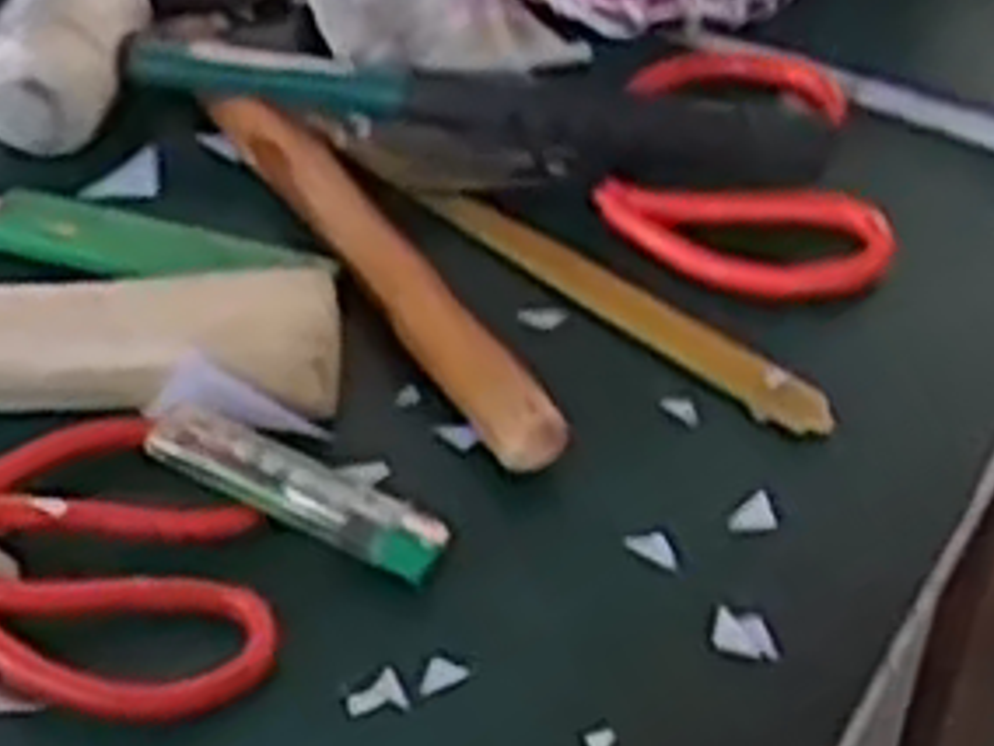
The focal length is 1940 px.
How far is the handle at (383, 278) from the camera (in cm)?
61.3
